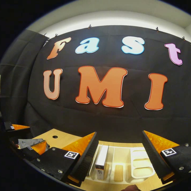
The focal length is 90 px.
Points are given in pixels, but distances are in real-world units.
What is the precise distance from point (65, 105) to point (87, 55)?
48.0 cm

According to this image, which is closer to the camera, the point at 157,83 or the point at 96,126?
the point at 157,83

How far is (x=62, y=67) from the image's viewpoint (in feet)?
2.20

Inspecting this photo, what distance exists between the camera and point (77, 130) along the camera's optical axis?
70.8 cm

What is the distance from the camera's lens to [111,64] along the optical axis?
1.793 ft

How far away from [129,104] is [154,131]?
1.146ft

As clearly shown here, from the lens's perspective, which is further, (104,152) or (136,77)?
(136,77)

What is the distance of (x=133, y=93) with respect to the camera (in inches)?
20.45

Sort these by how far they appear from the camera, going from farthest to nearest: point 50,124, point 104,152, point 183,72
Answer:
point 50,124, point 183,72, point 104,152

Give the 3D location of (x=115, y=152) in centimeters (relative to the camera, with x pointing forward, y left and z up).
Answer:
(32.7, -7.7, -32.0)

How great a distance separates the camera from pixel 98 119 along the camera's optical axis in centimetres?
61.6

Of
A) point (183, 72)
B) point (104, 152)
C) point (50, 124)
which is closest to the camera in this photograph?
point (104, 152)

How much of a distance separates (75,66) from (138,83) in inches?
19.52

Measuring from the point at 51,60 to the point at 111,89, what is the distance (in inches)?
27.42

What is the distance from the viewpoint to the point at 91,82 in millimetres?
588

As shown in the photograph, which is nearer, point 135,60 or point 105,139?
point 135,60

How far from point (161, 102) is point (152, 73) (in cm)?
24.7

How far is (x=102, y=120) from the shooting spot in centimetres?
60.8

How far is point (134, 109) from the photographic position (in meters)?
0.53

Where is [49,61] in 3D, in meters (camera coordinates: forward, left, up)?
(0.727, 0.512, 0.388)

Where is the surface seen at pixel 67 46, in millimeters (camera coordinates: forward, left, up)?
(662, 301, 520)

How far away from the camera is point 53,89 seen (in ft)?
2.34

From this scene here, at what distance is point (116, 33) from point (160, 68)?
1.615 feet
